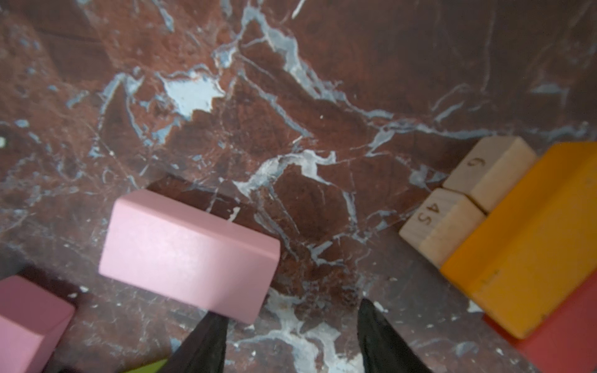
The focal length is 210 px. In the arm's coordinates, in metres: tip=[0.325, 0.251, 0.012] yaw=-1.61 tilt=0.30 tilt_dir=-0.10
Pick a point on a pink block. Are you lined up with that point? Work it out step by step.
Pink block: pixel (175, 233)
Going straight down, the gripper lands at: (288, 302)
Offset right in the image: about -0.040 m
Offset up in the image: about 0.038 m
Image right, in the arm's axes = (cos(yaw), sin(yaw)) = (cos(-1.61), sin(-1.61)) = (-0.039, -0.999)
Image up, in the arm's axes = (-sin(yaw), cos(yaw)) = (0.999, -0.039)
Move = offset right * image right + offset up * image up = -0.040 * (-0.039, -0.999) + 0.038 * (0.999, -0.039) = (0.040, 0.038) m
Goal = tip + move = (0.325, 0.251) + (0.040, 0.038) = (0.365, 0.289) m
Distance to move = sqrt(0.040^2 + 0.038^2) = 0.055 m
Lined up (within 0.02 m)? 0.055 >= 0.02, so no
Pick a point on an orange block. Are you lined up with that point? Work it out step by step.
Orange block: pixel (527, 257)
Going straight down, the gripper lands at: (288, 302)
Offset right in the image: about 0.073 m
Offset up in the image: about 0.035 m
Image right, in the arm's axes = (cos(yaw), sin(yaw)) = (cos(-1.61), sin(-1.61)) = (-0.039, -0.999)
Image up, in the arm's axes = (-sin(yaw), cos(yaw)) = (0.999, -0.039)
Move = offset right * image right + offset up * image up = 0.073 * (-0.039, -0.999) + 0.035 * (0.999, -0.039) = (0.032, -0.074) m
Goal = tip + move = (0.325, 0.251) + (0.032, -0.074) = (0.357, 0.177) m
Distance to move = sqrt(0.032^2 + (-0.074)^2) = 0.081 m
Lined up (within 0.02 m)? 0.081 >= 0.02, so no
